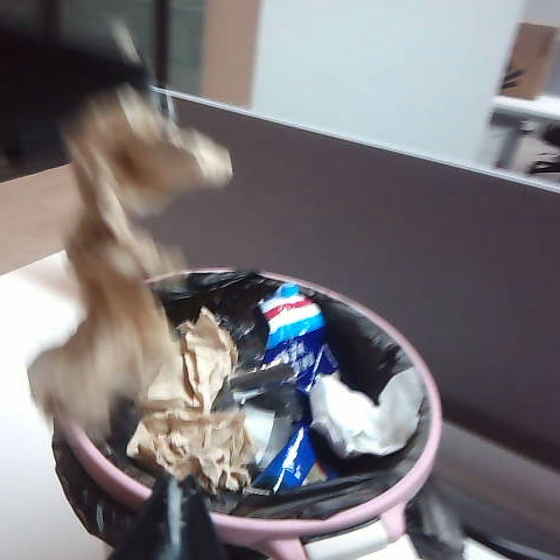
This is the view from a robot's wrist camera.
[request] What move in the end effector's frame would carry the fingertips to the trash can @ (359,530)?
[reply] right 74 mm; down 164 mm; forward 100 mm
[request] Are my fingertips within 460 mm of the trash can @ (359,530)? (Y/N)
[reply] Y
